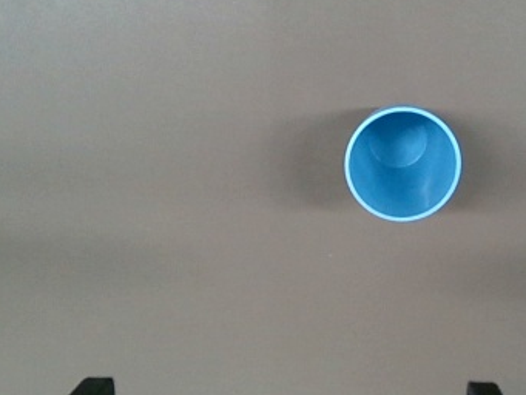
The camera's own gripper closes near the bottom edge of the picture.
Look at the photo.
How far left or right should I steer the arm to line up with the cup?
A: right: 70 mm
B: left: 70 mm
A
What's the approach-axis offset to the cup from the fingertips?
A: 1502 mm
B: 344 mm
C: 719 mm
B
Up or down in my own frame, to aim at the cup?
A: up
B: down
A
